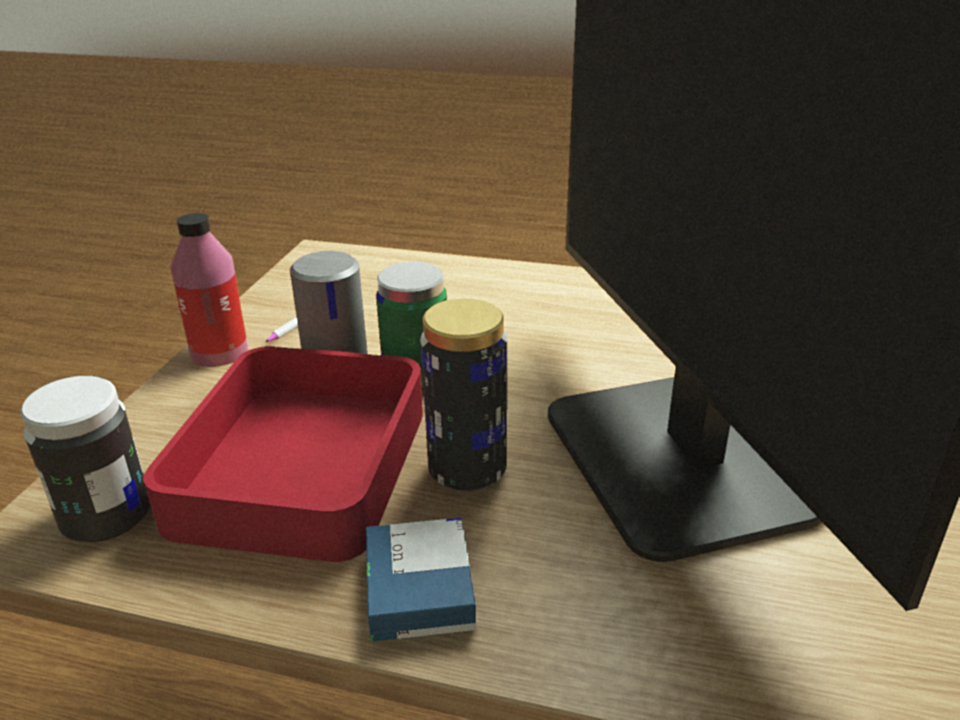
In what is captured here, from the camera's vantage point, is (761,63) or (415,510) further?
(415,510)

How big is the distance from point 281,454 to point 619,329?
1.305ft

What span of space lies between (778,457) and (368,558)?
293 mm

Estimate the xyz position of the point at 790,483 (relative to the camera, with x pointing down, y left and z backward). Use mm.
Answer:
(82, -207, -555)

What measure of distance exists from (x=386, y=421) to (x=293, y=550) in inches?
7.06

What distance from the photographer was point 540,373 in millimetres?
849

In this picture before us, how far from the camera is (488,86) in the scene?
4758 mm

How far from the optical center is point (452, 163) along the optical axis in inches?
141.75

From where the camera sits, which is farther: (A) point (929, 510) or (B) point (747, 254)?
(B) point (747, 254)

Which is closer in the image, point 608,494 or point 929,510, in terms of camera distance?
point 929,510

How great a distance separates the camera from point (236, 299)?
0.856 metres

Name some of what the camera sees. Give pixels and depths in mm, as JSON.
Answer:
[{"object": "bottle", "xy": [207, 294], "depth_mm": 826}, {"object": "monitor", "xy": [773, 272], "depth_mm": 534}]

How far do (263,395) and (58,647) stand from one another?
91.9 centimetres

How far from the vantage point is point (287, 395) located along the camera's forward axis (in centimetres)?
81.5

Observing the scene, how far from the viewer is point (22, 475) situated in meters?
1.826

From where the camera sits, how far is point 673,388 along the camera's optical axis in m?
0.719

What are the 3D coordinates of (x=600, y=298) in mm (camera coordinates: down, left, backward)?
(-73, -143, -989)

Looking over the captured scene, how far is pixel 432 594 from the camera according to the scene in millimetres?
566
